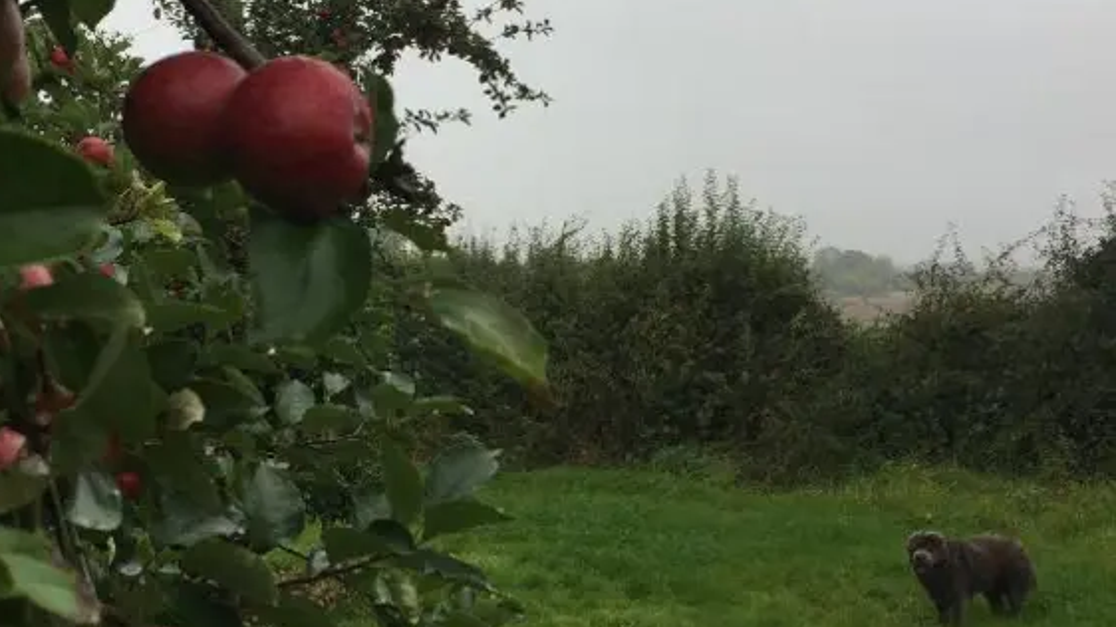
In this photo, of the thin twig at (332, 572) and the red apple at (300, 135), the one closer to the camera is the red apple.
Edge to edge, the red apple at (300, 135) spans 0.07m.
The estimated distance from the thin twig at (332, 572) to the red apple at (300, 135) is 0.69m.
